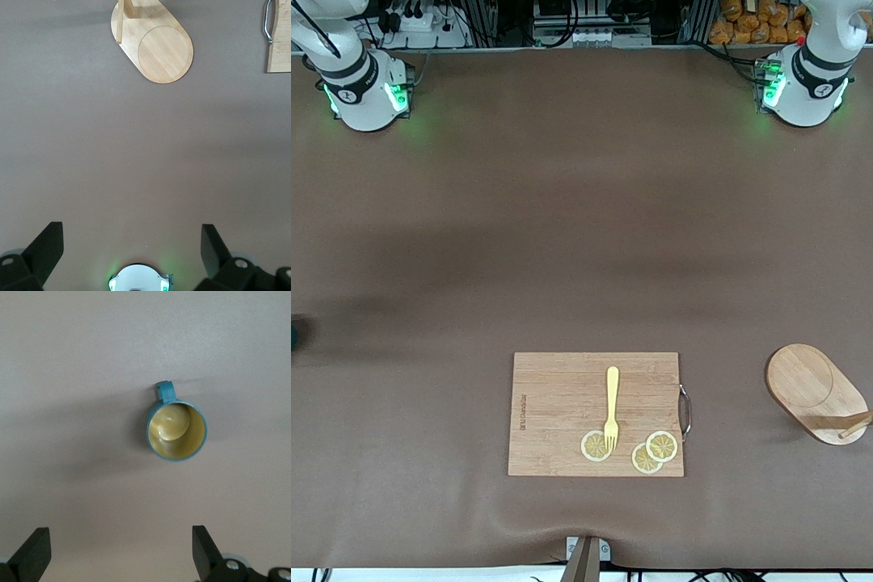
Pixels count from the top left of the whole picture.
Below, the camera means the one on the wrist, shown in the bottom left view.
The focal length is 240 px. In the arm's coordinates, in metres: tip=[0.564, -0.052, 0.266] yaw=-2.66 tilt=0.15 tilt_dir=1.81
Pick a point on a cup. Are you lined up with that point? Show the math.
Cup: at (177, 431)
Spot straight below the gripper: (136, 436)
Offset right in the image ≈ 0.072 m
Offset up in the image ≈ 0.010 m
Image right, in the arm's axes = (cos(yaw), sin(yaw)) = (cos(-2.66), sin(-2.66)) = (-0.886, -0.463)
Image up, in the arm's axes = (-sin(yaw), cos(yaw)) = (0.463, -0.886)
Move = offset right * image right + offset up * image up = 0.072 * (-0.886, -0.463) + 0.010 * (0.463, -0.886) = (-0.059, -0.042) m
Goal = tip + move = (0.564, -0.052) + (-0.059, -0.042) = (0.505, -0.094) m
Distance to move = sqrt((-0.059)^2 + (-0.042)^2) = 0.072 m
Lined up (within 0.02 m)? 0.072 >= 0.02, so no
